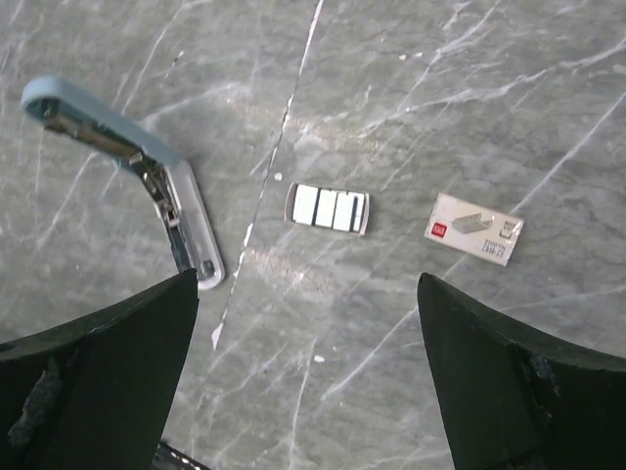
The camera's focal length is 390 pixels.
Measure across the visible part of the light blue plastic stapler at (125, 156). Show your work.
Physical size ≈ 15.8 cm
Opposite edges: (47, 75), (219, 254)
Size in the image = √((219 - 47)² + (254 - 75)²) = 248 px
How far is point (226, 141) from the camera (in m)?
0.301
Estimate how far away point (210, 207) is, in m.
0.309
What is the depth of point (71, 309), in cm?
35.2
